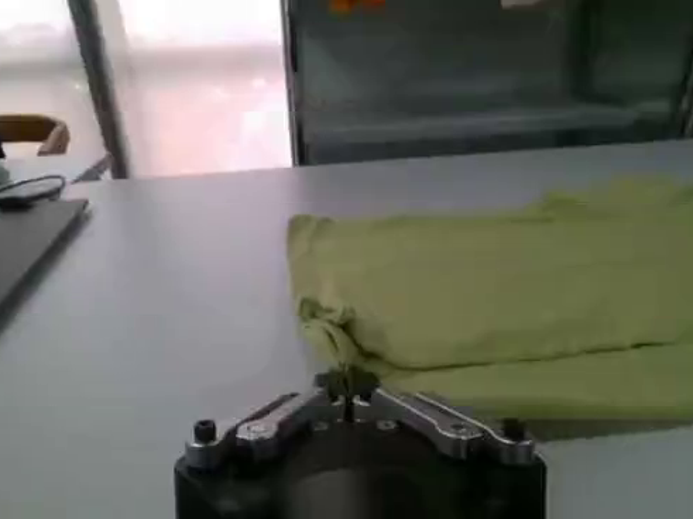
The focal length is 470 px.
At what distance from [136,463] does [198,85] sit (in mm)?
1669

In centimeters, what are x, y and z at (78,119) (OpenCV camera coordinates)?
(-100.6, -52.7, 168.0)

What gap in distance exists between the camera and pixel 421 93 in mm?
1554

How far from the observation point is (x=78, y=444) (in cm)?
23.3

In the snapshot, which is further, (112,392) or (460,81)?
(460,81)

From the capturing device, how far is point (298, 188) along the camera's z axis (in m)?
0.605

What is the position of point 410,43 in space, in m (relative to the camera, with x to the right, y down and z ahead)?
(0.197, -0.680, 1.480)

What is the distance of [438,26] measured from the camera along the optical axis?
4.820 feet

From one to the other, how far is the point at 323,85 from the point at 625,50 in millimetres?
867

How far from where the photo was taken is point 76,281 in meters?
0.394

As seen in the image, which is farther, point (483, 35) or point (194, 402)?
point (483, 35)

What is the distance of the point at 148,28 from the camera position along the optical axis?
1567mm

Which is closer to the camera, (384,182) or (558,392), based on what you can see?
(558,392)

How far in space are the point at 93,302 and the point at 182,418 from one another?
0.166 meters

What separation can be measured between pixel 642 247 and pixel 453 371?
0.821ft

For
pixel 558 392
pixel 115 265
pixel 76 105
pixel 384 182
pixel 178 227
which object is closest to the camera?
pixel 558 392

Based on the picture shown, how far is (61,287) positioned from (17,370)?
114 mm

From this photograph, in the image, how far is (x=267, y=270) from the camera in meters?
0.406

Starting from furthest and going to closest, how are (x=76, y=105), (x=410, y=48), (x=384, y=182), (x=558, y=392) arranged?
(x=76, y=105), (x=410, y=48), (x=384, y=182), (x=558, y=392)

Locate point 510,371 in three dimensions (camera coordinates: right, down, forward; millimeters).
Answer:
(95, 66, 277)

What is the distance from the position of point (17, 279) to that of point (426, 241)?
0.353 metres

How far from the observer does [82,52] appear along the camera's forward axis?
5.130 ft

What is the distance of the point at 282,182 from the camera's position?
62.5 centimetres
